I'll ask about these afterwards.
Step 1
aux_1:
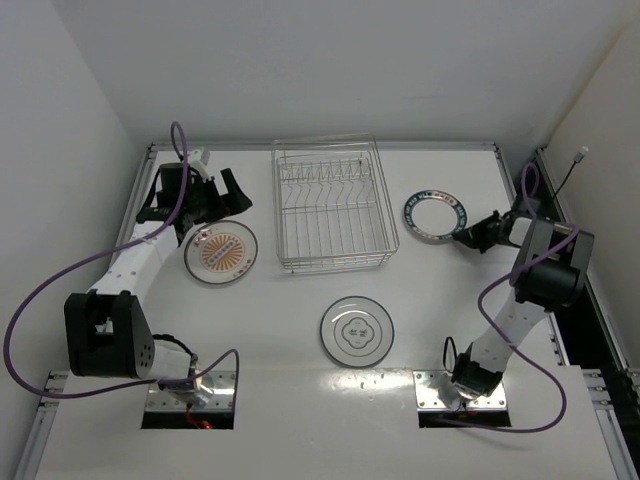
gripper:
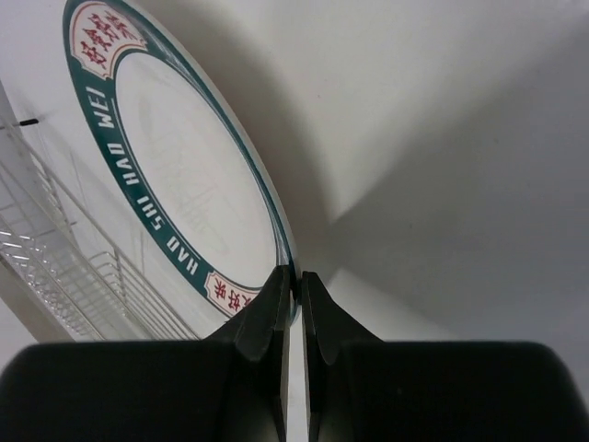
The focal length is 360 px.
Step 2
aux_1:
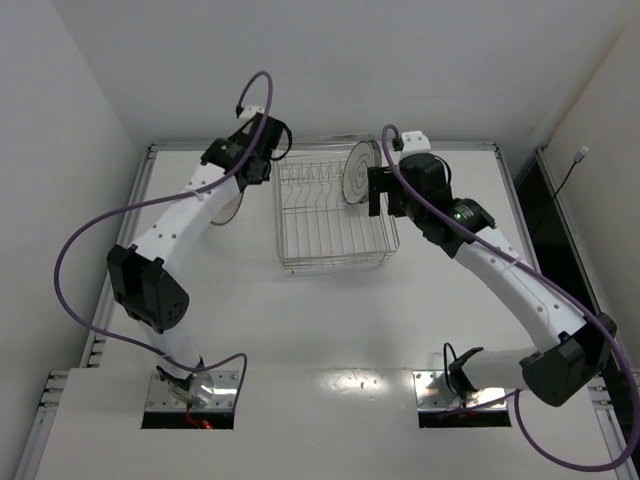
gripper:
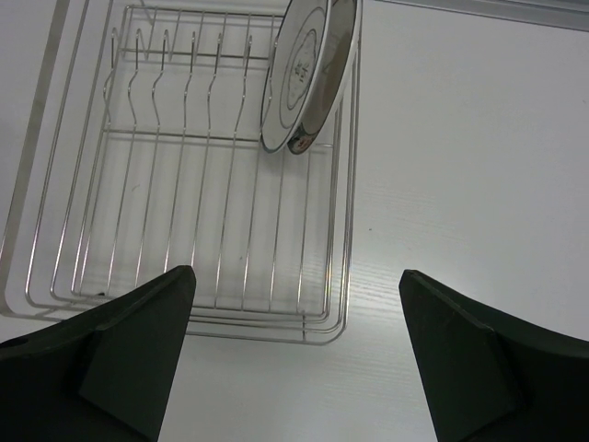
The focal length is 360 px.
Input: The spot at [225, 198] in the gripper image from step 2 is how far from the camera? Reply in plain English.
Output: Somewhere near 43.2 cm.
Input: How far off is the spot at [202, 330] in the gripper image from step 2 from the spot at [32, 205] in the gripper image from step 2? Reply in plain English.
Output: 25.6 cm
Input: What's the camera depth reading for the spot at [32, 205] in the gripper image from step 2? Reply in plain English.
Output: 43.1 cm.
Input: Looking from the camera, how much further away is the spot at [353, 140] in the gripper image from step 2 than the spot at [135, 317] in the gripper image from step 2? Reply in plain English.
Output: The spot at [353, 140] in the gripper image from step 2 is 34.8 cm farther back.
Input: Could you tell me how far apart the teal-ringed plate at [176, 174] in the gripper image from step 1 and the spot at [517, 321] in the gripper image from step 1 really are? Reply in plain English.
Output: approx 18.0 cm
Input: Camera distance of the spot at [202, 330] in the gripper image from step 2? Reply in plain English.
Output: I'd say 40.5 cm.
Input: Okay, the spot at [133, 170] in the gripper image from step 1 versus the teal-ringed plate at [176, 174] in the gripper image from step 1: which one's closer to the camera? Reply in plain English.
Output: The teal-ringed plate at [176, 174] in the gripper image from step 1, I think.
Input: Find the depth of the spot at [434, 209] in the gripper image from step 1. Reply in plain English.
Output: 10.9 cm or so.
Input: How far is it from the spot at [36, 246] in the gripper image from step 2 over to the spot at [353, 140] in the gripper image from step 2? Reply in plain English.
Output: Roughly 40.0 cm.
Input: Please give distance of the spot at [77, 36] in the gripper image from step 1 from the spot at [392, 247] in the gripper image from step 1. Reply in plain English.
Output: About 17.7 cm apart.
